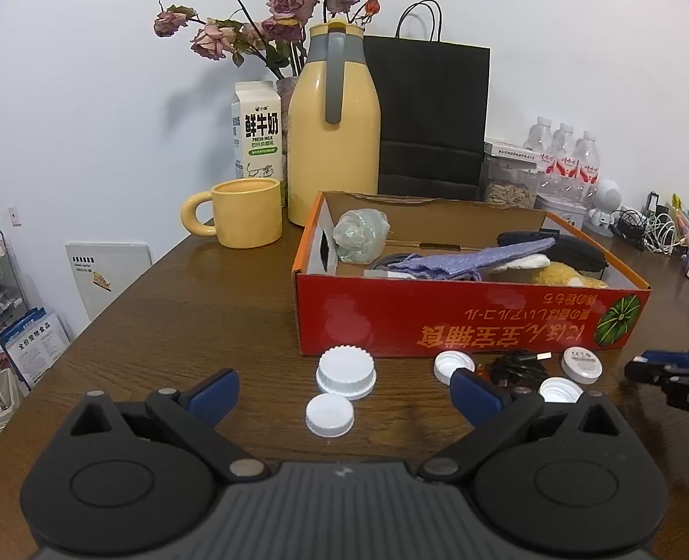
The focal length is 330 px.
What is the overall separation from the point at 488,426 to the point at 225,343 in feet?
0.745

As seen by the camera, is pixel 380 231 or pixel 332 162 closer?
pixel 380 231

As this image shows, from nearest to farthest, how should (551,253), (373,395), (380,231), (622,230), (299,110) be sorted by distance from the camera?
(373,395), (551,253), (380,231), (299,110), (622,230)

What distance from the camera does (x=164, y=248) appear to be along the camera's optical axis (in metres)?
0.830

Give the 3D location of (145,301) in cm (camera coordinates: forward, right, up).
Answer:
(30.4, -21.0, -2.1)

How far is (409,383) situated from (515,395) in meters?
0.132

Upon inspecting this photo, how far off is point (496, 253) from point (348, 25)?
0.367 meters

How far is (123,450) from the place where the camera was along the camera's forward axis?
0.053 m

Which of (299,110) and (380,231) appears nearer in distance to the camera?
(380,231)

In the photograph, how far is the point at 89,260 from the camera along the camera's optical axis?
867 mm

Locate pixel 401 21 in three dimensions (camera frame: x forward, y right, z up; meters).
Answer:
(0.505, 0.112, 0.516)

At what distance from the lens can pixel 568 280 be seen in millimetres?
239

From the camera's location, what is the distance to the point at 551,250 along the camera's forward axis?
271mm

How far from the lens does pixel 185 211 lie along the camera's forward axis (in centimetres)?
41.1

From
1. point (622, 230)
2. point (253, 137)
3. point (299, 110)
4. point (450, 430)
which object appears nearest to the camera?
point (450, 430)

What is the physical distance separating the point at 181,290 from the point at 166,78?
63.0cm

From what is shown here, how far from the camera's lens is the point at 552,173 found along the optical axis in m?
0.576

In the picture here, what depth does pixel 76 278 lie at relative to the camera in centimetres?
91.3

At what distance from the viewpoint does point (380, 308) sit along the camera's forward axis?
0.218 metres

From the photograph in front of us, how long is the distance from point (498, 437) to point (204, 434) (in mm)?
71

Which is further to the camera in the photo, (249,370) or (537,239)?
(537,239)

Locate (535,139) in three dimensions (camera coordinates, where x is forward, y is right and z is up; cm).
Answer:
(57.7, 40.6, 30.3)

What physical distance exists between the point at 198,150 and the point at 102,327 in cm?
57.1
